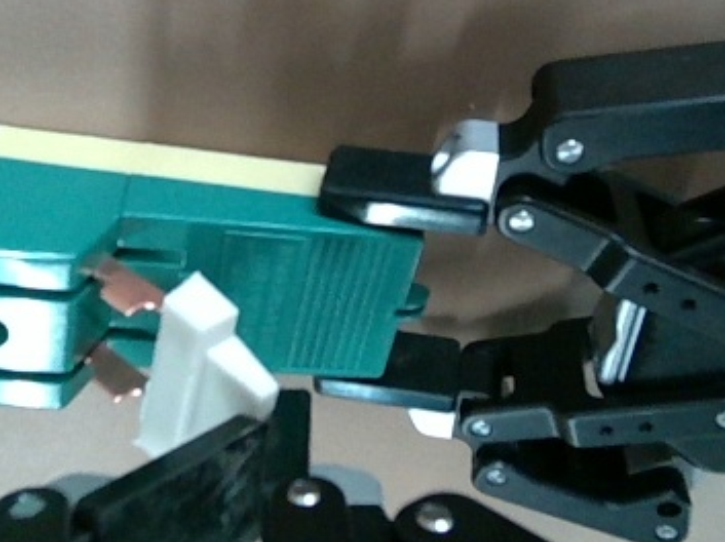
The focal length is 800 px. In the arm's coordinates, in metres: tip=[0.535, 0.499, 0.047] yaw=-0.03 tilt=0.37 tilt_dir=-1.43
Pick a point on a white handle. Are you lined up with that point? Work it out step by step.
White handle: pixel (198, 362)
Where the gripper would land: (262, 355)
Offset right in the image: about -0.012 m
Offset up in the image: about 0.025 m
Image right, in the arm's axes = (cos(yaw), sin(yaw)) = (cos(-0.03), sin(-0.03)) = (1.000, -0.030)
Image up, in the arm's axes = (-sin(yaw), cos(yaw)) = (0.030, 1.000)
Move = offset right * image right + offset up * image up = -0.012 * (1.000, -0.030) + 0.025 * (0.030, 1.000) = (-0.011, 0.025) m
New position = tip + move = (0.535, 0.499) + (-0.011, 0.025) = (0.524, 0.524) m
Length of the move = sqrt((-0.011)^2 + 0.025^2) = 0.027 m
Lined up (within 0.02 m)? 0.027 >= 0.02, so no
